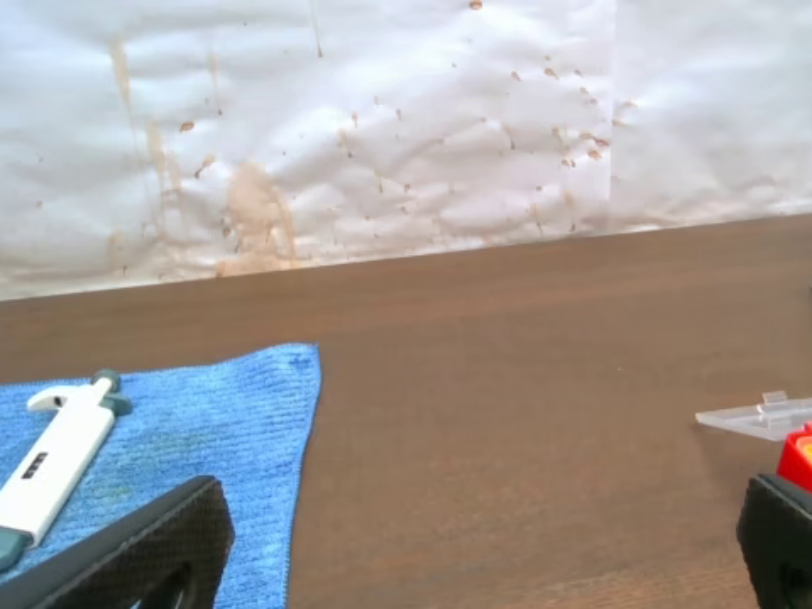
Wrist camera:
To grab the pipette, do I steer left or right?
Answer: Left!
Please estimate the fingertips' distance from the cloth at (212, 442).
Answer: I'd put it at 314 mm.
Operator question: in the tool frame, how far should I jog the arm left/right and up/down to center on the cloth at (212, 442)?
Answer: Move the gripper 181 mm left and 164 mm down.
